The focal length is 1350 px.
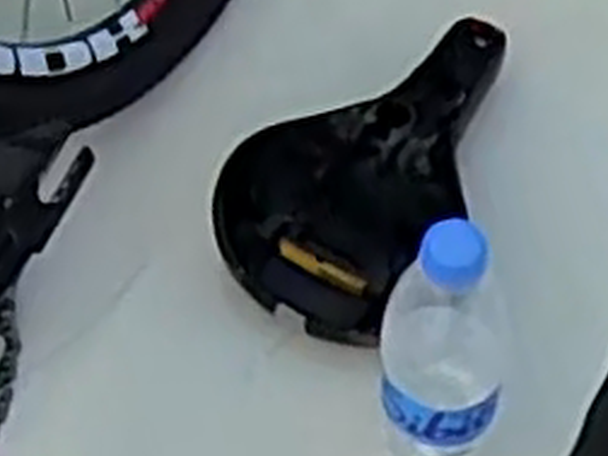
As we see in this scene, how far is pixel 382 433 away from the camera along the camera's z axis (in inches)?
30.92

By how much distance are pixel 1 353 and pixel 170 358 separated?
102mm

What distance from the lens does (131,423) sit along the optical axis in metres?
0.80

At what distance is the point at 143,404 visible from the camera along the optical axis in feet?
2.63

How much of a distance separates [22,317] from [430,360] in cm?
26.1

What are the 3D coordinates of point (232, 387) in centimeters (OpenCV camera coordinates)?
(-4.3, 9.6, 81.0)

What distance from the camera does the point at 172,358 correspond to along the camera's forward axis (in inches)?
32.15

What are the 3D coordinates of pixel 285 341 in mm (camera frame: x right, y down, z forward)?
(-11, 69, 820)

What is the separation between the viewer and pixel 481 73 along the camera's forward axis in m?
0.91

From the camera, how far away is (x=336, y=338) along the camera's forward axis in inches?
32.09

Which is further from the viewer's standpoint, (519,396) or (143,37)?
(143,37)

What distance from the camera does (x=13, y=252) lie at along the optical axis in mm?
658

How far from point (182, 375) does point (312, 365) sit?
7.9 centimetres

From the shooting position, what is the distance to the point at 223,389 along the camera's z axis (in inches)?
31.85

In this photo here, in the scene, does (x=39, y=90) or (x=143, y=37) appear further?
(x=143, y=37)

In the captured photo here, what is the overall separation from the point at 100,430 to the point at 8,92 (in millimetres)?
207

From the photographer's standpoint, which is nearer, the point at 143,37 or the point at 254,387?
the point at 254,387

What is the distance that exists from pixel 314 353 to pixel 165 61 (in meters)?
0.23

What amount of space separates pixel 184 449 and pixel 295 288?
0.396 ft

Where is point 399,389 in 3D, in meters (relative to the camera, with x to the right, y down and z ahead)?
(0.051, 0.087, 0.723)

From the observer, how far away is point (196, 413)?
2.630 feet
